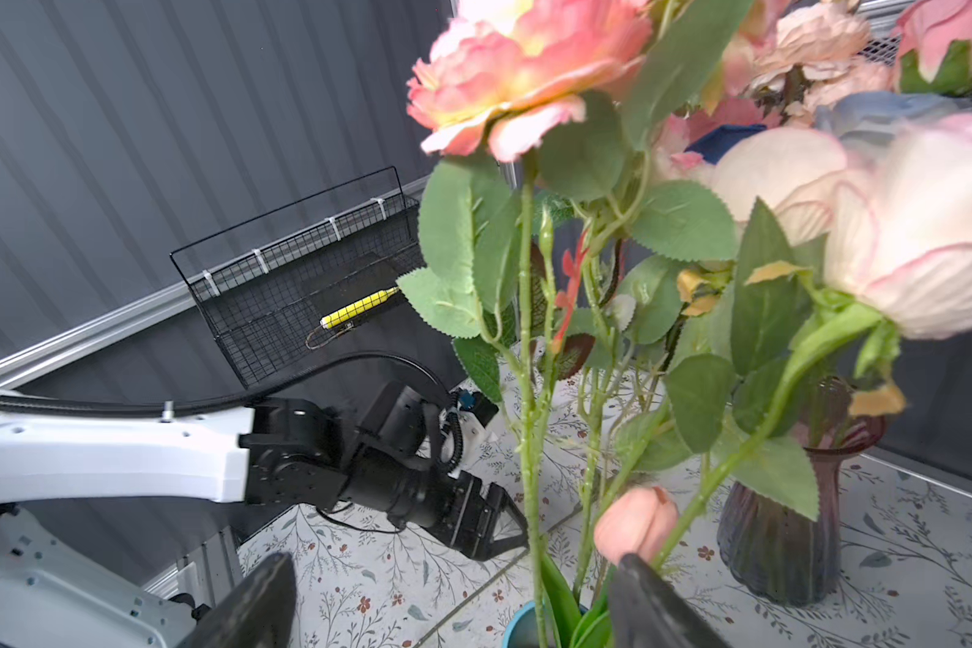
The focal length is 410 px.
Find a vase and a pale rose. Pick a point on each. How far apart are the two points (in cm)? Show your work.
Vase: at (778, 551), depth ~ 38.4 cm
Pale rose: at (534, 43), depth ~ 11.6 cm
Gap across the image ~ 38.1 cm
Depth gap = 38.4 - 11.6 = 26.8 cm
Distance = sqrt(gap across the image**2 + depth gap**2) = sqrt(38.1**2 + 26.8**2) = 46.6 cm
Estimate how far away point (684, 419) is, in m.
0.151
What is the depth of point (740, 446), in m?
0.172
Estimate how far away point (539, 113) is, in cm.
11.6
